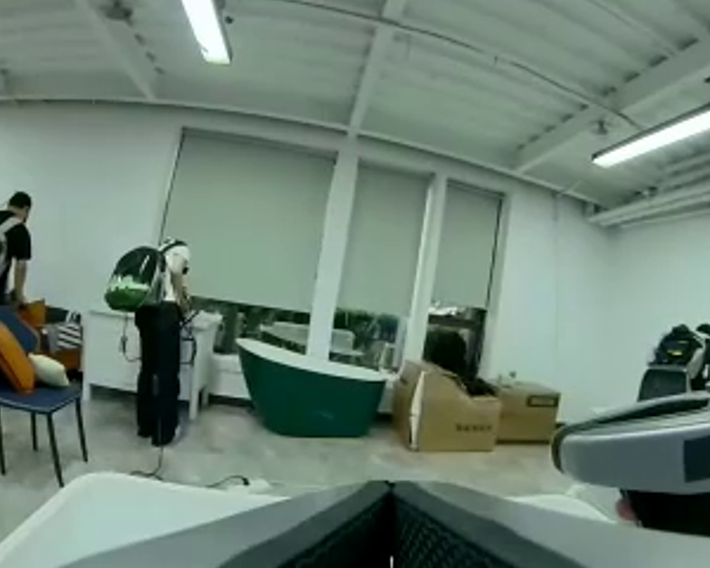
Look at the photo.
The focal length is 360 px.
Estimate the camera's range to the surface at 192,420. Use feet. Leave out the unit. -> 8.4
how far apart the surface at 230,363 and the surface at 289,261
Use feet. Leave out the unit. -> 3.6
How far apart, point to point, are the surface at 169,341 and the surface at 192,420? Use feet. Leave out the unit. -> 2.6
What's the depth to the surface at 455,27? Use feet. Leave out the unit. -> 6.4
